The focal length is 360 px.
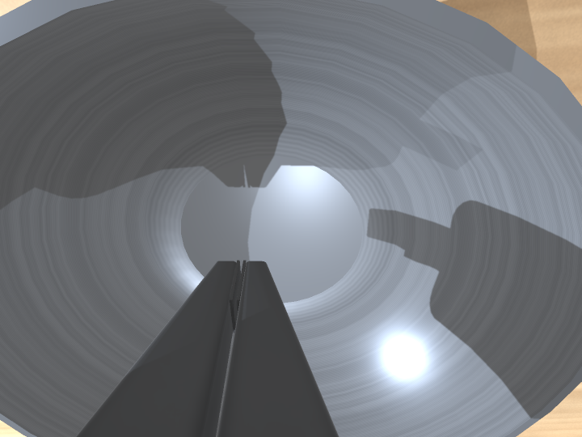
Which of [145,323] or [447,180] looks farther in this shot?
[145,323]

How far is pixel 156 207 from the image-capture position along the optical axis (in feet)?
0.432

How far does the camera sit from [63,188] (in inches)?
4.20

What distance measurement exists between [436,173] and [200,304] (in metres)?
0.077

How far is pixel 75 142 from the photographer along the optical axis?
0.097m

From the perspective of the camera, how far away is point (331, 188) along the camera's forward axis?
129mm

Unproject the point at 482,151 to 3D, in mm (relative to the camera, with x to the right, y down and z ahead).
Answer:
(48, -17, 90)

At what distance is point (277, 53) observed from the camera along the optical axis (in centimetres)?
8.3

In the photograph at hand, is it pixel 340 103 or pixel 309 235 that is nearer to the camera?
pixel 340 103

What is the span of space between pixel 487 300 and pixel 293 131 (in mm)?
85

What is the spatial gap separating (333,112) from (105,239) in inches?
3.56

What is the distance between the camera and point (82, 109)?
0.288 ft

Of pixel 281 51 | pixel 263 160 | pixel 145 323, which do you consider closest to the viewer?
pixel 281 51

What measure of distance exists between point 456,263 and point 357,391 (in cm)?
7.1

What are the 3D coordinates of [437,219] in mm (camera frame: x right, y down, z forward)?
(50, 0, 122)

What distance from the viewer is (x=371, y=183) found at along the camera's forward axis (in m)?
0.126

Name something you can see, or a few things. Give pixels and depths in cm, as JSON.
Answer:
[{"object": "bowl", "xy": [305, 172], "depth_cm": 12.6}]

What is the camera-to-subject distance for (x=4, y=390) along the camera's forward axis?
0.366 feet
